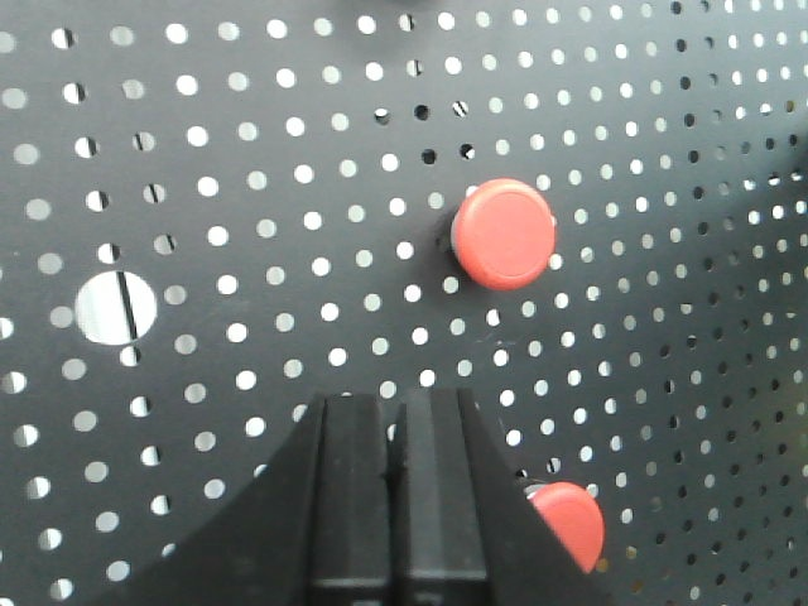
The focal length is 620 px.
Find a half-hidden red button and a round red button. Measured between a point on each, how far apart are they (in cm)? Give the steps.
Half-hidden red button: pixel (564, 523), depth: about 22.8 cm
Round red button: pixel (504, 232), depth: about 21.7 cm
Gap across the image: about 10.7 cm
Depth gap = 22.8 - 21.7 = 1.1 cm
Straight-line distance = sqrt(gap across the image^2 + depth gap^2) = sqrt(10.7^2 + 1.1^2) = 10.8 cm
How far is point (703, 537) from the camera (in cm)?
28.7
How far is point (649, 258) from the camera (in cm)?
26.8
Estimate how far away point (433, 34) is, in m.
0.227
